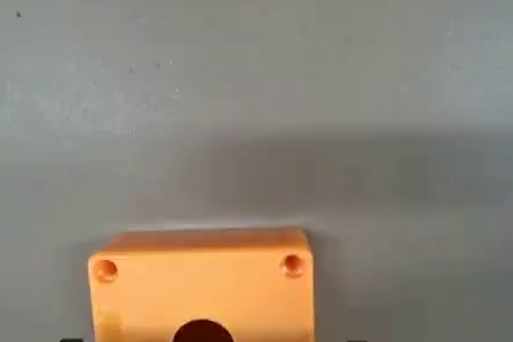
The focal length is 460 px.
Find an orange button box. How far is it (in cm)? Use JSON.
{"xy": [203, 329], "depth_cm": 16.2}
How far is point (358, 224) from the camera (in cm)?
18.3
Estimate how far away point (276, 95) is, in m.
0.176
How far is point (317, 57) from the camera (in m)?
0.174
